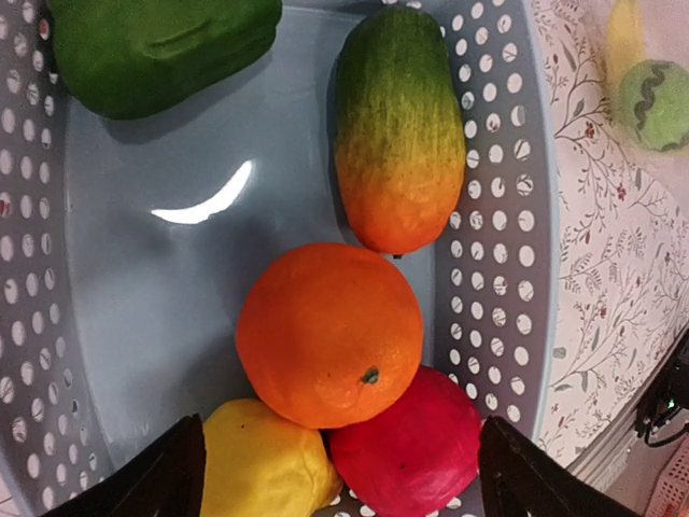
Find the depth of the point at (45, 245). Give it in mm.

118 mm

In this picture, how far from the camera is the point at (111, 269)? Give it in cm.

15.0 cm

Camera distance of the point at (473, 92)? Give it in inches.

6.2 in

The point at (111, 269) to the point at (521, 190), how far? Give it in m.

0.187 m

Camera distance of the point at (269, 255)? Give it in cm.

17.5 cm

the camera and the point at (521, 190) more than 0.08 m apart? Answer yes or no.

yes

